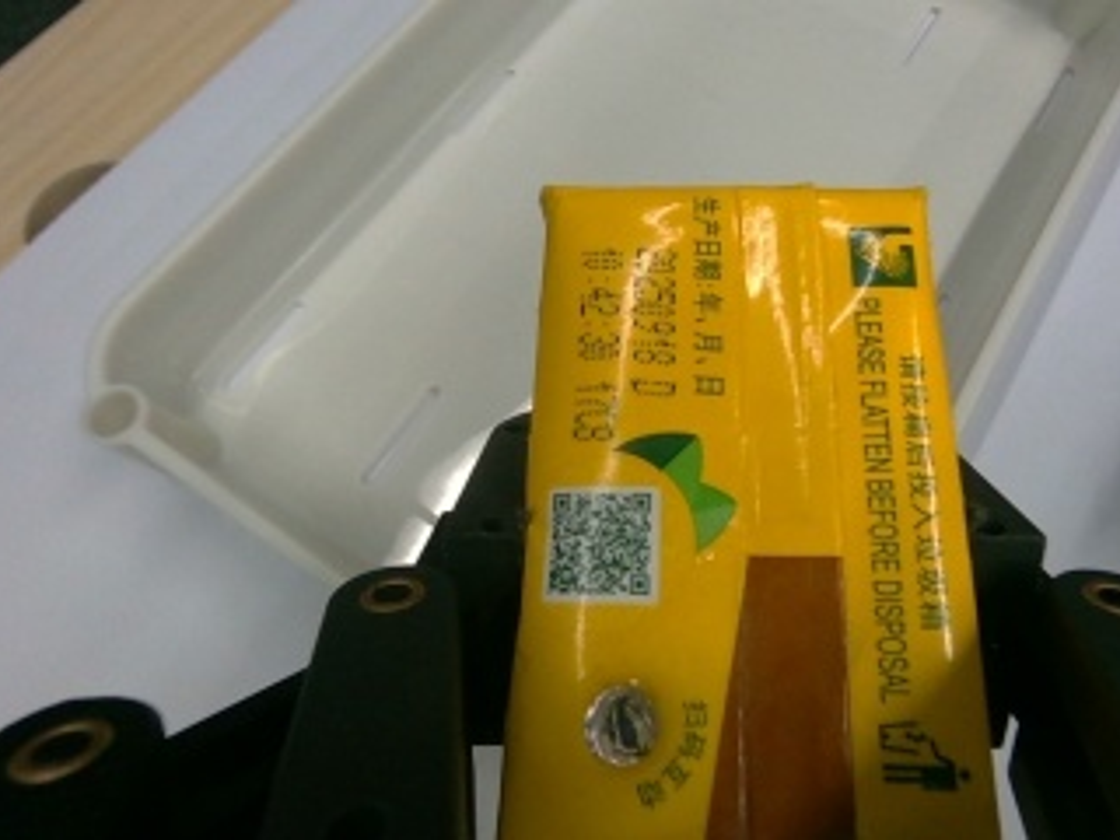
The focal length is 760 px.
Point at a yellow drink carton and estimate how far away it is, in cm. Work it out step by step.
Position in the image: (740, 509)
Edge pixels: (530, 512), (964, 512)
Apparent size = 964 - 530 = 434 px
Physical size: about 4.5 cm
Depth = focal length * physical size / apparent size = 760 * 4.5 / 434 = 7.9 cm
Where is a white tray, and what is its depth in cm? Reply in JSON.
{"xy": [425, 264], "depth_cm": 24.8}
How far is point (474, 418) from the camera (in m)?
0.230
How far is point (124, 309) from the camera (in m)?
0.199
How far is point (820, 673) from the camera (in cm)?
7.3
